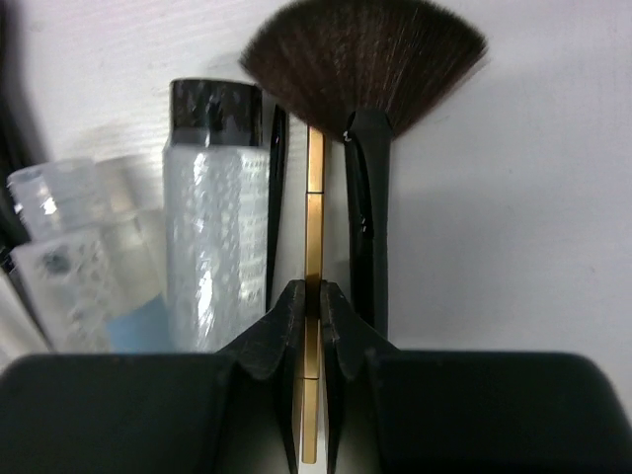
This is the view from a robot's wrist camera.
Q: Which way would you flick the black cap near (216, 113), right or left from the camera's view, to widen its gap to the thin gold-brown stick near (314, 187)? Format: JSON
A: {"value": "left"}
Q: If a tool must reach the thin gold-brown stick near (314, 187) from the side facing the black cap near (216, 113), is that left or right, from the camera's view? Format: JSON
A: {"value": "left"}
